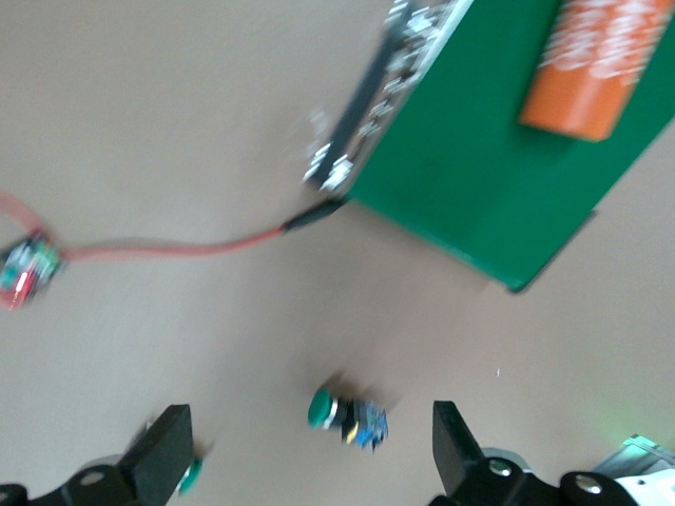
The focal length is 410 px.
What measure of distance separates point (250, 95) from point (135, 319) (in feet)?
0.762

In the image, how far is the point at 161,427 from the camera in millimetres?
130

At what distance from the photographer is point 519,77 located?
9.14 inches

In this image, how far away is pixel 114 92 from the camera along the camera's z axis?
0.954ft

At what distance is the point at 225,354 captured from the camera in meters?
0.401

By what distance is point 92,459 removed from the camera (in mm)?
460

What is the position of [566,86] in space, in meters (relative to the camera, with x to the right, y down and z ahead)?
(0.122, -0.092, 0.219)

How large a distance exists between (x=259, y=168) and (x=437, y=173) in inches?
5.50

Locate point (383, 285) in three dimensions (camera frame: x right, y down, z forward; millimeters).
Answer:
(39, 25, 372)

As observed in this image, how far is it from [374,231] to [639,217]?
0.231m

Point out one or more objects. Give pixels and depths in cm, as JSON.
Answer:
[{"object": "green button", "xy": [349, 412], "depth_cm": 41.4}]

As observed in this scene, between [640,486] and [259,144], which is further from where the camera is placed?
[640,486]

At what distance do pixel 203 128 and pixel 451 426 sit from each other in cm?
27.0

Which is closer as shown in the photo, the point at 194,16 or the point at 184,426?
the point at 184,426

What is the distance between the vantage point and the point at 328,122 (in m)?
0.306

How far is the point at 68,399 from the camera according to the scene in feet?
1.374

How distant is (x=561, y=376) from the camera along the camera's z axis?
0.431 m

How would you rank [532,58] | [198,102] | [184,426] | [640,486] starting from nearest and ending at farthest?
[184,426] < [532,58] < [198,102] < [640,486]
